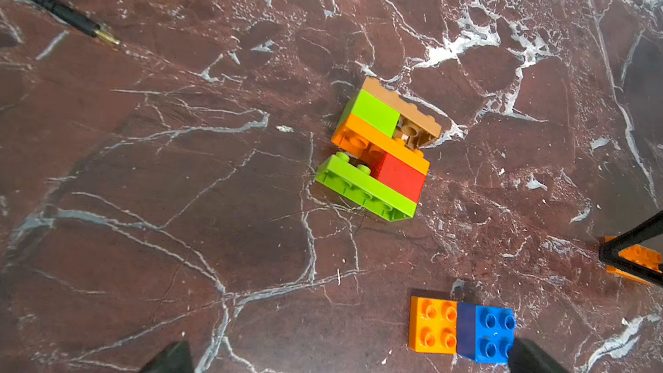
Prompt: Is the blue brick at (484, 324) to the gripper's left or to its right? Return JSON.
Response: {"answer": "right"}

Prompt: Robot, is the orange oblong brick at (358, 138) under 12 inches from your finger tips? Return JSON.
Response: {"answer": true}

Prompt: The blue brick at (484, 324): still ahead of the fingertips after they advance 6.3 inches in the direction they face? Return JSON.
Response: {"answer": false}

